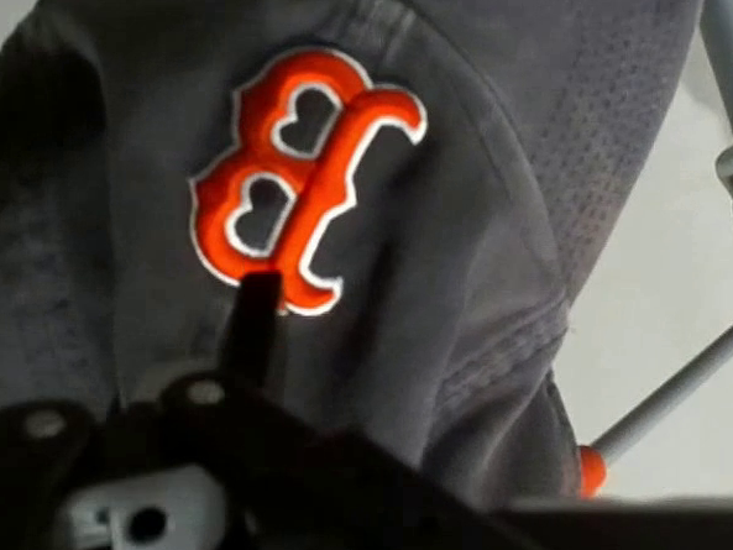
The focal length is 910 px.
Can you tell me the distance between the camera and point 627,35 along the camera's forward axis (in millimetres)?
168

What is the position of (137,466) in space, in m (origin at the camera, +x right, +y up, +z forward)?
(-0.028, -0.023, 0.113)

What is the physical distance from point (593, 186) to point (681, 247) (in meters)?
0.421

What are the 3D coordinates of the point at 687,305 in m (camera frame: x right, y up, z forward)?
(0.202, -0.019, 0.573)

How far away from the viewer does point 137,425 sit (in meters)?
0.117

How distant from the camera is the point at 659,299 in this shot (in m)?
0.579

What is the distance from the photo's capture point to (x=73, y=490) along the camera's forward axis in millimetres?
103

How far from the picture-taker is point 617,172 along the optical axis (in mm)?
181

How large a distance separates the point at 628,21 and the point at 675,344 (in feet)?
1.463

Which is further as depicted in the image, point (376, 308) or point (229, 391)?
point (376, 308)

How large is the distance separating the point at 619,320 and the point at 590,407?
62 millimetres

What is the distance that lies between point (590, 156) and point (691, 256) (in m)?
0.425

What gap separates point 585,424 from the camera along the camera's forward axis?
1.989ft

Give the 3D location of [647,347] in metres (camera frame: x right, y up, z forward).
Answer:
(0.180, -0.046, 0.585)

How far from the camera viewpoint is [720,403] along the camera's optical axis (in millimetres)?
575

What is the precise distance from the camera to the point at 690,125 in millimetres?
559

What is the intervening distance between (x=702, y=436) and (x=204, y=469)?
1.742 ft

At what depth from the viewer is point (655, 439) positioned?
59.2 centimetres

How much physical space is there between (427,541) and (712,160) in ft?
1.724
